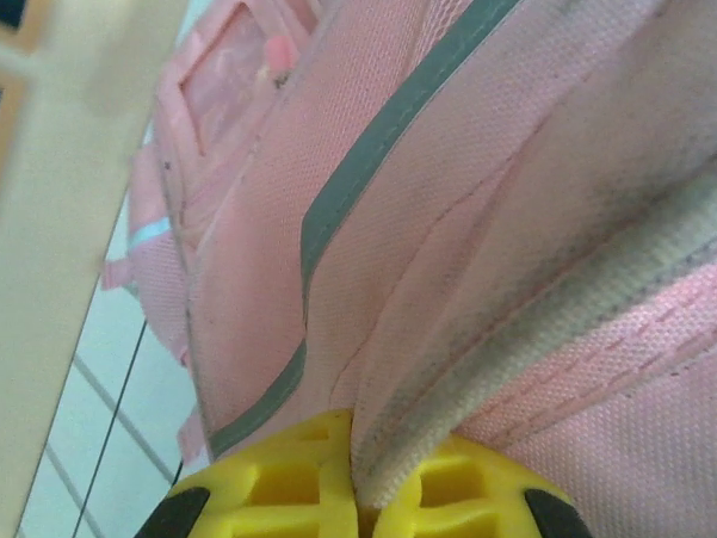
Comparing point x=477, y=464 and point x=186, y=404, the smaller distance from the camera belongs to point x=477, y=464.
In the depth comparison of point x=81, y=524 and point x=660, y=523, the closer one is point x=660, y=523.
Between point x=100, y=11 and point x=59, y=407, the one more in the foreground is point x=100, y=11.
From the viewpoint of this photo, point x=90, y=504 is 40.6 cm away.
